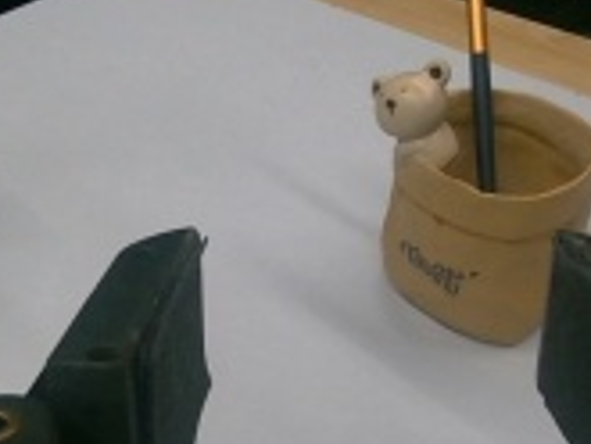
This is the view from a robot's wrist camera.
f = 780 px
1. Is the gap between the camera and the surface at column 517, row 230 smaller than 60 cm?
yep
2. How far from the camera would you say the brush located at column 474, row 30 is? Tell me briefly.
The camera is 31.8 cm from the brush located at column 474, row 30.
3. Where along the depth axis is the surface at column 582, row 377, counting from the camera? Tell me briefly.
Looks like 8.9 cm.
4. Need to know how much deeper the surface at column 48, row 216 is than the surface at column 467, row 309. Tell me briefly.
Around 10.8 cm deeper.
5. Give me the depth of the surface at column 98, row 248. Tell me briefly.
Maybe 38.8 cm.
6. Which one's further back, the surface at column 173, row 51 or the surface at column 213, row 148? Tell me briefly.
The surface at column 173, row 51 is further away.
